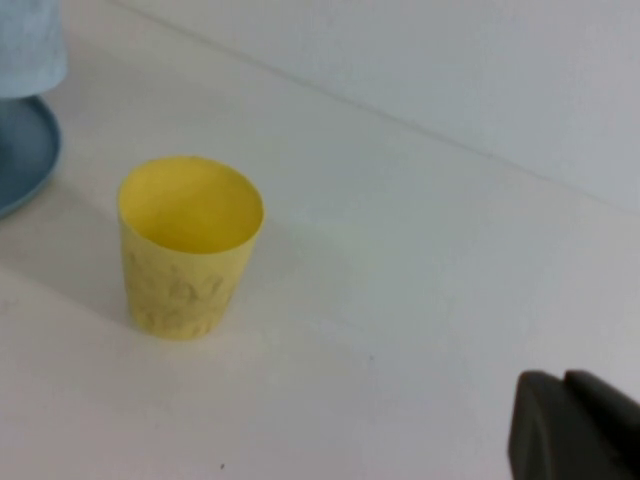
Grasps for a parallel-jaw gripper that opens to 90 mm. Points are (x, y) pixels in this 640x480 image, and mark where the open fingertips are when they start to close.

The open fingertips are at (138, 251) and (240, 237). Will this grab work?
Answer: No

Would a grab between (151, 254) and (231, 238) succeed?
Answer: No

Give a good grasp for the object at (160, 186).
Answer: [[102, 228], [269, 251]]

